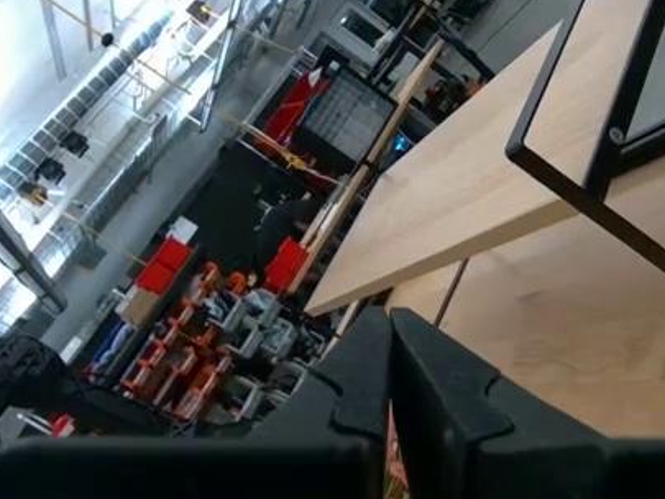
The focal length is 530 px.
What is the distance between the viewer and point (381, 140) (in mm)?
2504

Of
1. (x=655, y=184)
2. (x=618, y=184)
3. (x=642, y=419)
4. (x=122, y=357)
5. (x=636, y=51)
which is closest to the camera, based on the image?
(x=636, y=51)

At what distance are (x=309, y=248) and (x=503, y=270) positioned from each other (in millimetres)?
1899

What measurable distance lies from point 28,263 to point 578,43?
374.6cm

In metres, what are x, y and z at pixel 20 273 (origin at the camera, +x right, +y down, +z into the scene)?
(-2.027, 0.154, 3.453)

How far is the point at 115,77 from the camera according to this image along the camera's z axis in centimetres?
358.5

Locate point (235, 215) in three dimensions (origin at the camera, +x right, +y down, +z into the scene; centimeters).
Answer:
(-72.5, -25.3, 399.7)

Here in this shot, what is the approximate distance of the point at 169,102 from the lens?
3.772m

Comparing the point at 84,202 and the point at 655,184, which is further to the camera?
the point at 84,202

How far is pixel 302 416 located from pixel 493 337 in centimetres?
47.9

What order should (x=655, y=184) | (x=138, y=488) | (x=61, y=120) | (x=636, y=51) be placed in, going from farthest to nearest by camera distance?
(x=61, y=120) → (x=655, y=184) → (x=636, y=51) → (x=138, y=488)

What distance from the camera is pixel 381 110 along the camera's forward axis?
8.802 ft

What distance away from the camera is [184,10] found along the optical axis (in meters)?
3.722

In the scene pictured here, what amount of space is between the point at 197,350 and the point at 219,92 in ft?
7.604

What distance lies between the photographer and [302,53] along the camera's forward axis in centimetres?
397.3

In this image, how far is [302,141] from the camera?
2.656 m

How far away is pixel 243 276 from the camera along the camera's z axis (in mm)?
2395

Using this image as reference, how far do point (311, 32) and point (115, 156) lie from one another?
1694mm

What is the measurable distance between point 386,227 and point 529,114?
25.1 cm

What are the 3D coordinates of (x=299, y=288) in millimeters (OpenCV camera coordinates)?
(-145, 169, 2364)

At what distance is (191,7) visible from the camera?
147.18 inches

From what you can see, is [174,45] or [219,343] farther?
[174,45]

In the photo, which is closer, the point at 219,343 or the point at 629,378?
the point at 629,378
